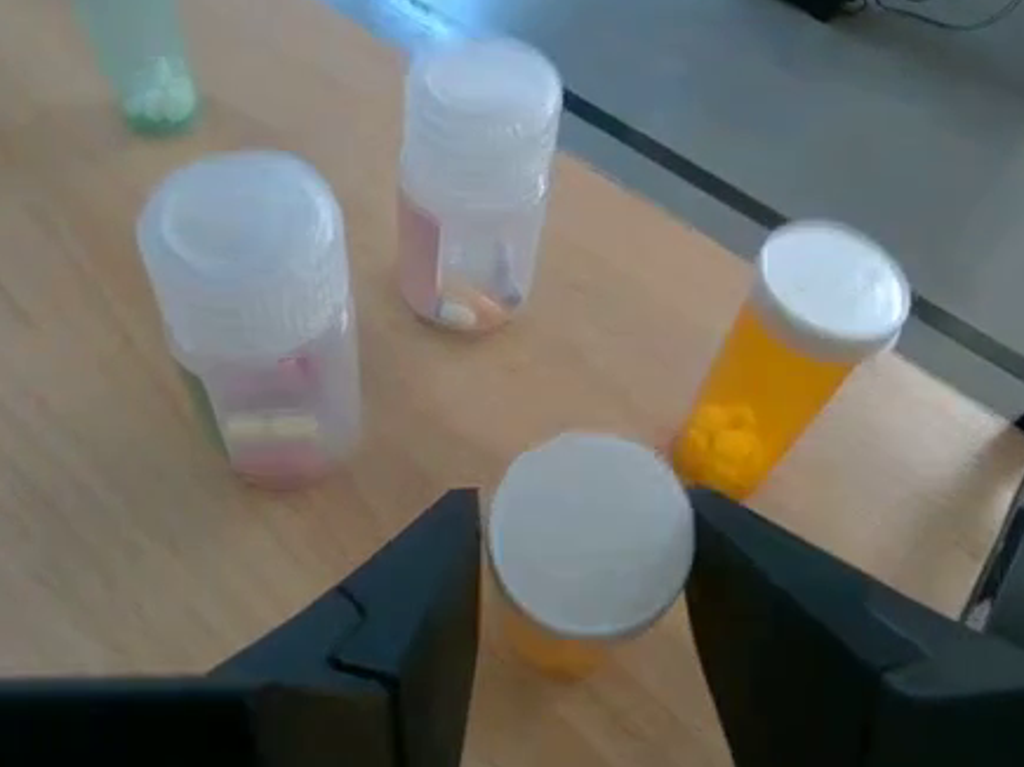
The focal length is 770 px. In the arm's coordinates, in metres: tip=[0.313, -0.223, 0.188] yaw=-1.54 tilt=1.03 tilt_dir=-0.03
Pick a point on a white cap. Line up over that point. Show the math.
White cap: pixel (589, 511)
Where the gripper would land: (593, 516)
Offset right in the image ≈ -0.003 m
Offset up in the image ≈ -0.006 m
Image right, in the arm's axes = (cos(yaw), sin(yaw)) = (cos(-1.54), sin(-1.54)) = (0.031, -1.000)
Image up, in the arm's axes = (-sin(yaw), cos(yaw)) = (1.000, 0.031)
Move = offset right · image right + offset up · image up = -0.003 · (0.031, -1.000) + (-0.006) · (1.000, 0.031) = (-0.006, 0.003) m
New position = tip + move = (0.313, -0.223) + (-0.006, 0.003) = (0.307, -0.220) m
Distance to move = √((-0.006)² + 0.003²) = 0.007 m
Lined up before the move (within 0.02 m)? 0.007 < 0.02, so yes
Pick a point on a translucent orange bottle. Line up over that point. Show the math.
Translucent orange bottle: pixel (820, 318)
Where the gripper would land: (593, 516)
Offset right in the image ≈ 0.037 m
Offset up in the image ≈ 0.034 m
Image right, in the arm's axes = (cos(yaw), sin(yaw)) = (cos(-1.54), sin(-1.54)) = (0.031, -1.000)
Image up, in the arm's axes = (-sin(yaw), cos(yaw)) = (1.000, 0.031)
Move = offset right · image right + offset up · image up = 0.037 · (0.031, -1.000) + 0.034 · (1.000, 0.031) = (0.035, -0.036) m
New position = tip + move = (0.313, -0.223) + (0.035, -0.036) = (0.348, -0.259) m
Distance to move = √(0.035² + (-0.036)²) = 0.050 m
Lined up before the move (within 0.02 m)? 0.050 ≥ 0.02, so no
